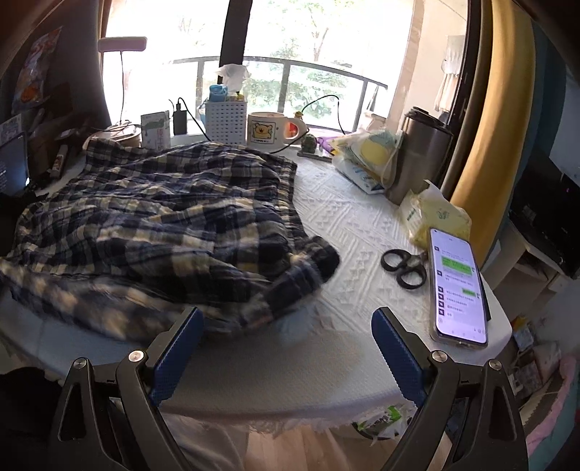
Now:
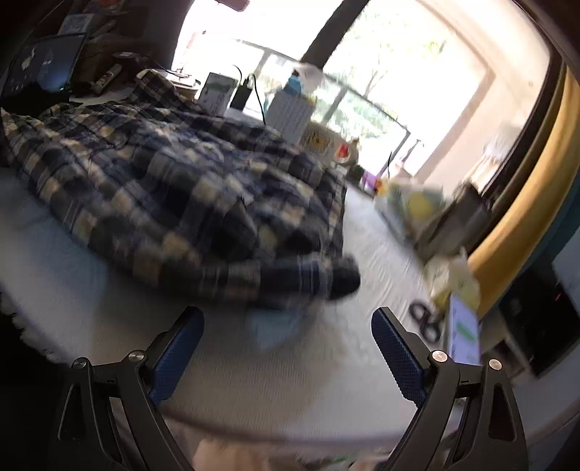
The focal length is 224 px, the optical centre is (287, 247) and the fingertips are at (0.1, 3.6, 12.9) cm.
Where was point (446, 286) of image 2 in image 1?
[422, 224]
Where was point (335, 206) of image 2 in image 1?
[281, 192]
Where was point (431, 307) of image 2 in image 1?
[413, 249]
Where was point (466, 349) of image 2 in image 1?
[459, 283]
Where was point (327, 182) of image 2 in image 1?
[268, 171]
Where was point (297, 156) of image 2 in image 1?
[235, 159]
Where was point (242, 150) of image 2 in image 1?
[188, 175]
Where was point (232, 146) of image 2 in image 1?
[179, 175]
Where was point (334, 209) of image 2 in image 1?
[281, 196]
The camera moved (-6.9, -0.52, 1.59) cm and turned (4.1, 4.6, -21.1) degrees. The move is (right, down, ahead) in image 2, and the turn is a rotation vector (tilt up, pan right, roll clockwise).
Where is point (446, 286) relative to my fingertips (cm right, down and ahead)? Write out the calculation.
Same point in image 1: (422, 224)
Lens distortion: too large to triangulate
Depth by eye ≈ 25.1 cm
Right of the camera ≈ 22.2 cm
Down from the camera ≈ 5.5 cm
Offset = (right, down, depth) - fingertips = (22.2, 5.5, 25.1) - (0.1, 3.6, 12.9) = (22.1, 1.9, 12.2) cm
Between the fingers? no
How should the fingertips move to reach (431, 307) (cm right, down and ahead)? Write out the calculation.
Same point in image 1: (413, 249)
Lens distortion: too large to triangulate
Depth by eye ≈ 24.7 cm
Right of the camera ≈ 19.5 cm
Down from the camera ≈ 8.1 cm
Offset = (right, down, depth) - fingertips = (19.5, 8.1, 24.7) - (0.1, 3.6, 12.9) = (19.4, 4.5, 11.8) cm
Between the fingers? no
